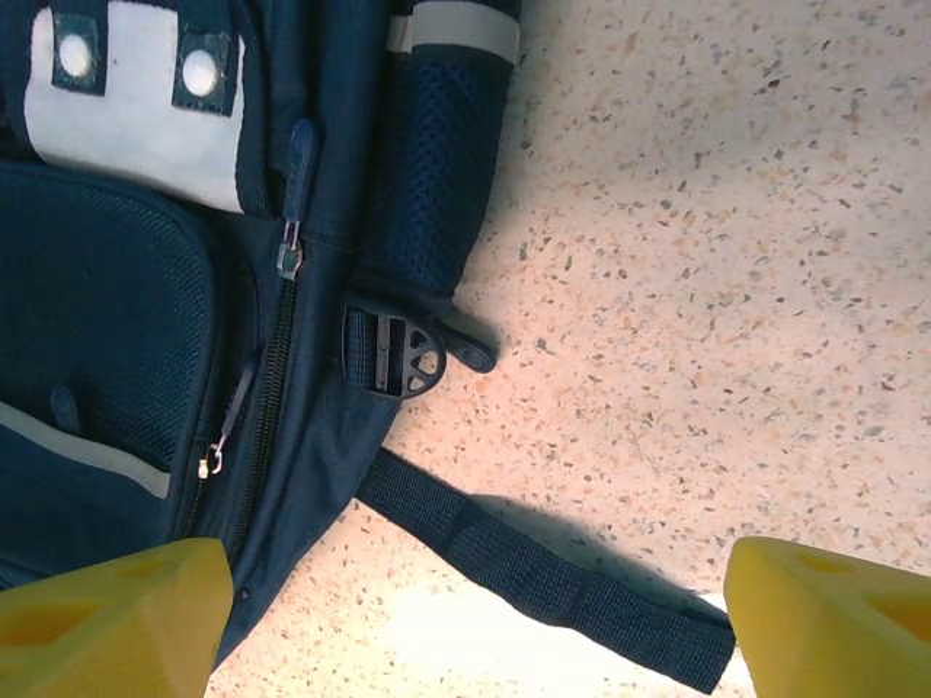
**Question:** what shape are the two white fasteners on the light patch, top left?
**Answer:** round

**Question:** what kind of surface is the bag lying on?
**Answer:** It's on a pale, speckled, terrazzo-like surface.

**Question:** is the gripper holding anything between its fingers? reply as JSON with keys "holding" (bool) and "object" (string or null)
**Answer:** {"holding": false, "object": null}

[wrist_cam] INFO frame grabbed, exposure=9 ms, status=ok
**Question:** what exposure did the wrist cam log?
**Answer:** 9 ms

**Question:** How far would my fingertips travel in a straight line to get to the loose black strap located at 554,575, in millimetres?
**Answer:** 109 mm.

